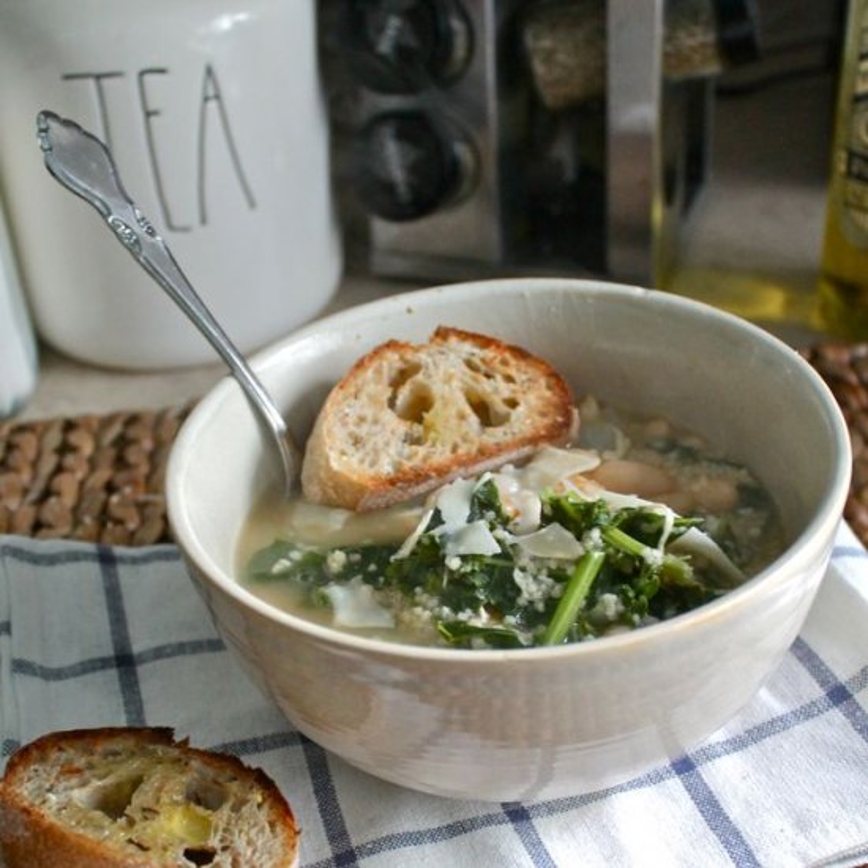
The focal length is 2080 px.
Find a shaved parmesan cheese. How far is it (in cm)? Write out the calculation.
Location: (556, 467)
Endpoints: (520, 477), (597, 456)
Size in the image = sqrt((597 - 520)^2 + (477 - 456)^2) = 80 px
Real size ≈ 2.1 cm
Depth = focal length * real size / size in the image = 2080 * 2.1 / 80 = 54.6 cm
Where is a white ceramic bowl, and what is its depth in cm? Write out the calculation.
Location: (532, 687)
Endpoints: (220, 630), (849, 460)
Size in the image = sqrt((849 - 220)^2 + (630 - 460)^2) = 652 px
Real size ≈ 15.2 cm
Depth = focal length * real size / size in the image = 2080 * 15.2 / 652 = 48.5 cm
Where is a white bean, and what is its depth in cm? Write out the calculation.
Location: (633, 478)
Endpoints: (587, 474), (676, 483)
Size in the image = sqrt((676 - 587)^2 + (483 - 474)^2) = 89 px
Real size ≈ 2.4 cm
Depth = focal length * real size / size in the image = 2080 * 2.4 / 89 = 56.1 cm
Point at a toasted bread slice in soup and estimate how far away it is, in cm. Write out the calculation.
Location: (431, 419)
Endpoints: (305, 460), (561, 377)
Size in the image = sqrt((561 - 305)^2 + (460 - 377)^2) = 269 px
Real size ≈ 7.3 cm
Depth = focal length * real size / size in the image = 2080 * 7.3 / 269 = 56.4 cm
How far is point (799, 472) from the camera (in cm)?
53.2
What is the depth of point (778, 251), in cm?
79.3
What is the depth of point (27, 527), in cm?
61.8
